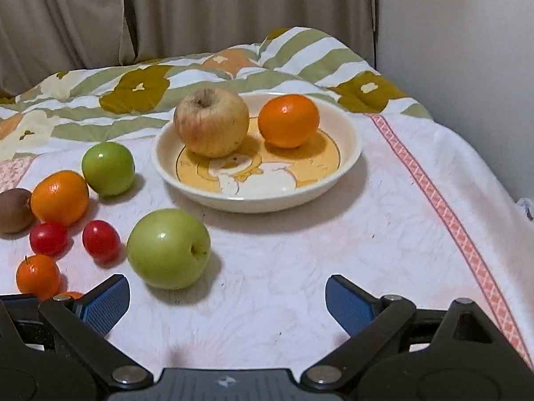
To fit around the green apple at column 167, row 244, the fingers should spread 5.3 centimeters.
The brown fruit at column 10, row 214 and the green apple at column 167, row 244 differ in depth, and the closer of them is the green apple.
